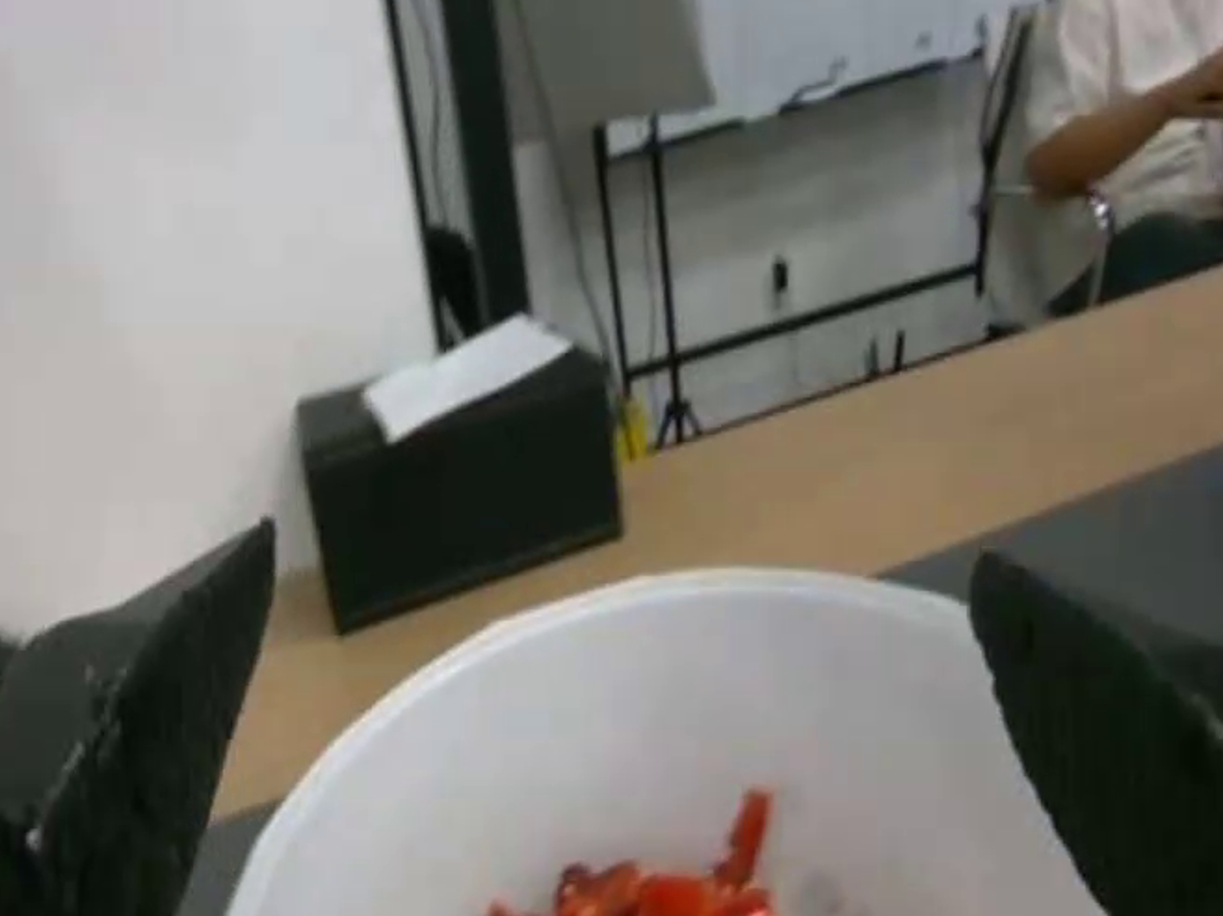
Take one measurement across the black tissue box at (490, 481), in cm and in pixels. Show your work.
Physical size ≈ 20.0 cm
Edge pixels: (314, 516), (613, 458)
Apparent size = √((613 - 314)² + (516 - 458)²) = 305 px
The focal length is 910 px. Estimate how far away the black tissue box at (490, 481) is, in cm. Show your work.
Distance = focal length · physical size / apparent size = 910 · 20.0 / 305 = 59.7 cm
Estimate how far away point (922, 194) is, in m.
3.232
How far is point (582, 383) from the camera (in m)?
0.598
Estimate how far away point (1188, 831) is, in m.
0.088
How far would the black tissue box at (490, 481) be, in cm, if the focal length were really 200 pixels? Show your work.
Distance = focal length · physical size / apparent size = 200 · 20.0 / 305 = 13.1 cm
